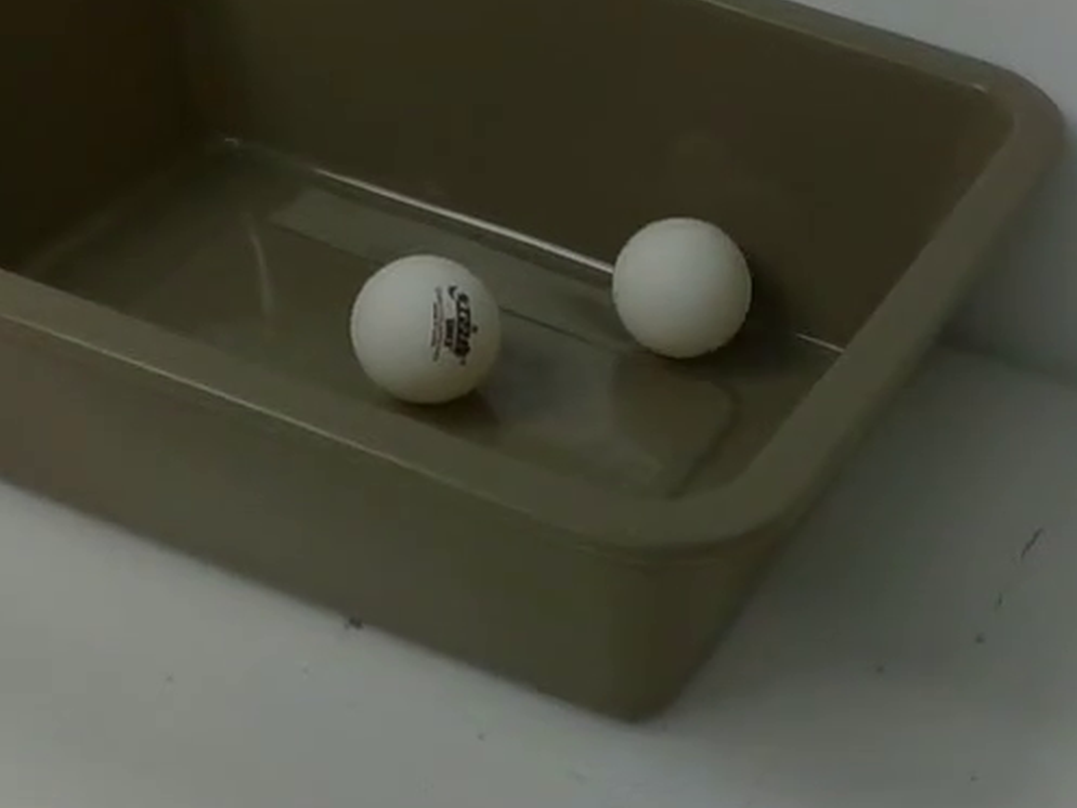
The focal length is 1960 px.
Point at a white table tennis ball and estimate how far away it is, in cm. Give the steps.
Position in the image: (427, 315)
Endpoints: (349, 330), (499, 330)
Apparent span = 499 - 349 = 150 px
Real span ≈ 4.0 cm
Distance = focal length · real span / apparent span = 1960 · 4.0 / 150 = 52.3 cm
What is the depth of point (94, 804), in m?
0.44
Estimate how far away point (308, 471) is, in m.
0.43
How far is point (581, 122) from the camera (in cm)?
58.3
